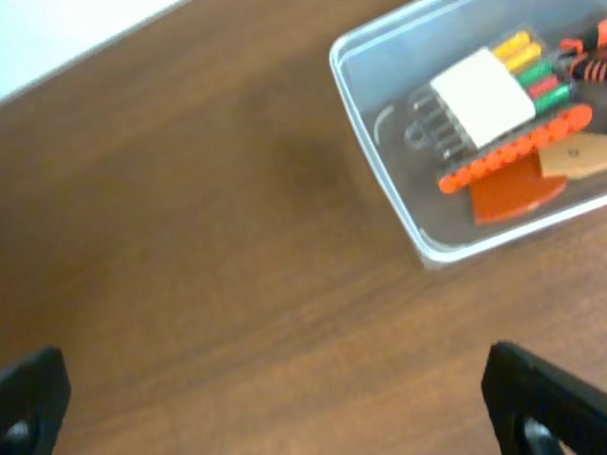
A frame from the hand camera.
* **gripper advance to level with the orange scraper at (529, 183):** 0.256m
* **the container at (388, 57) forward offset from the gripper tips along the gripper's axis:** 0.307m
* **the orange scraper at (529, 183) lateral side relative to the gripper:** right
* **required lateral move for the container at (388, 57):** right
